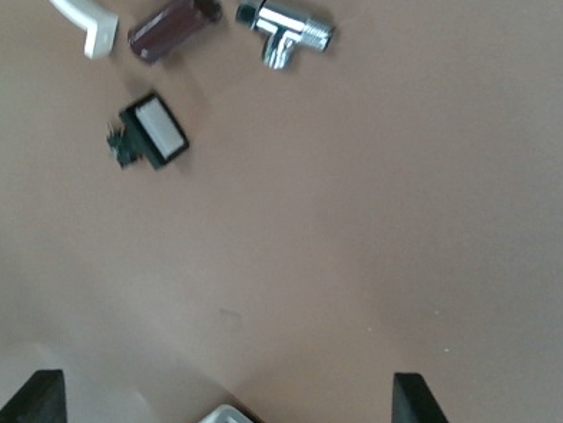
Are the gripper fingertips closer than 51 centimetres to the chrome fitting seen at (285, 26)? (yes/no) yes
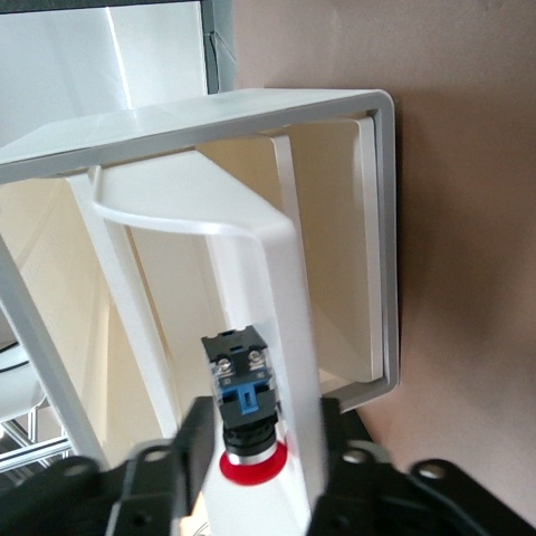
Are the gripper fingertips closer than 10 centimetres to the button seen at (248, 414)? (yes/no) yes
